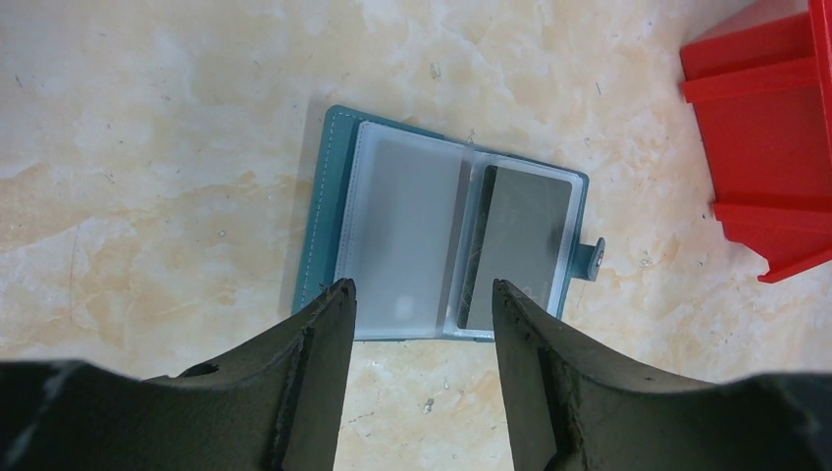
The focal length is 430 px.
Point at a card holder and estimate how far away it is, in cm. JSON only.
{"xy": [448, 216], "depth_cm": 20.6}
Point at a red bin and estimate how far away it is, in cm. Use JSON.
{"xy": [757, 74], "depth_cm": 22.9}
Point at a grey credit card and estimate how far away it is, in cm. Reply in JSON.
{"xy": [524, 200], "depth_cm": 22.1}
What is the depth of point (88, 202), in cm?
16.0
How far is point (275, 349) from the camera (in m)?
0.084
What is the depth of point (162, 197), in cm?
16.9
